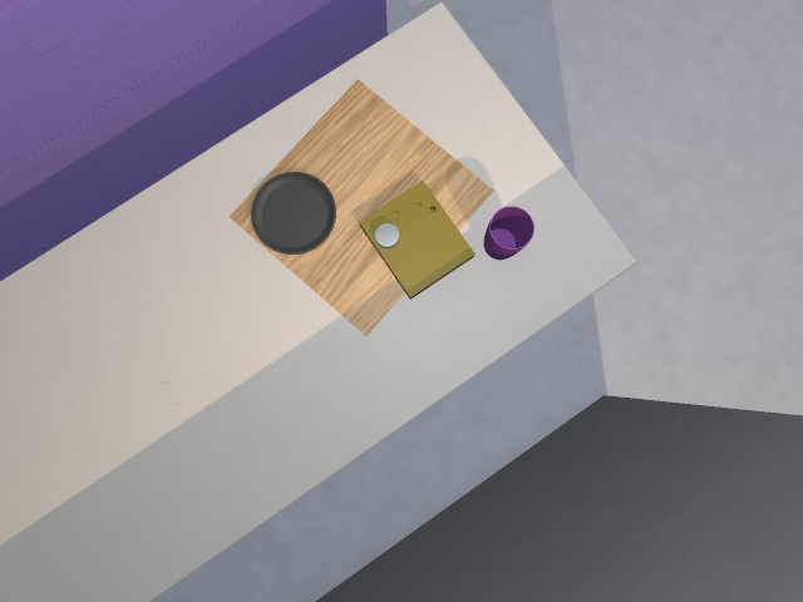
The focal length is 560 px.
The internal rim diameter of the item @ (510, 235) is 6 cm.
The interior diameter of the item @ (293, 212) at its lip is 13 cm.
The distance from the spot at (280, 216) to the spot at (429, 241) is 24 cm.
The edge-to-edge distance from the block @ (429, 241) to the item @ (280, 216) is 4 cm.
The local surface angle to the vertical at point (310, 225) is 90°.
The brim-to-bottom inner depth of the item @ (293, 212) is 1 cm.
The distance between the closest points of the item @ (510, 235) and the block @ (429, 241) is 2 cm.
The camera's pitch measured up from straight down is 7°.
